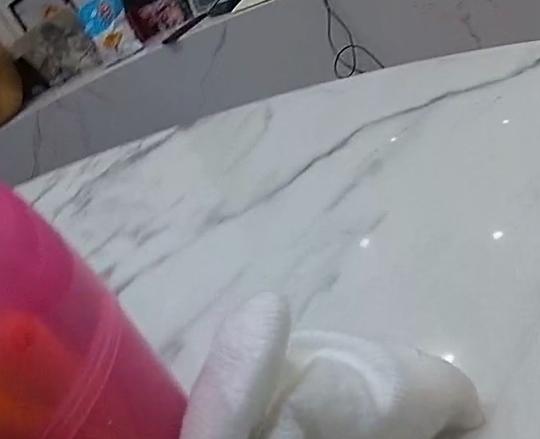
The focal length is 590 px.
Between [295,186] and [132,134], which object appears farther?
[132,134]

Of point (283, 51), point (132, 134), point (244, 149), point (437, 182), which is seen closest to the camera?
point (437, 182)

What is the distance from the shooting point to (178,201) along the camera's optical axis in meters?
0.41

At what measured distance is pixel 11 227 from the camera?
12.3 cm

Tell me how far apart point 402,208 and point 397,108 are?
11.7 cm

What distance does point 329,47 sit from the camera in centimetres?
149.4

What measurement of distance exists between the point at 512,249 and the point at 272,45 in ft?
4.62

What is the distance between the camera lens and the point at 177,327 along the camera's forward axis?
0.28 meters

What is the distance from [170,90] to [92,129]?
0.39m

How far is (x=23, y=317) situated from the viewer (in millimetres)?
114

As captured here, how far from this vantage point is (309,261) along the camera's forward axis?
0.28 meters

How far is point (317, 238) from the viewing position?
0.29m

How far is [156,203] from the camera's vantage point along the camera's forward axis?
16.65 inches

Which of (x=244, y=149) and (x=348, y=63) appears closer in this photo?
(x=244, y=149)

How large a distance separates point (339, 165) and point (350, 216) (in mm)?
58

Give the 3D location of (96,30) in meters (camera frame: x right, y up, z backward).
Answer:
(-0.559, 0.641, -1.863)

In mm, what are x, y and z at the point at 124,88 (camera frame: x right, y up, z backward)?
(-448, 420, -1824)
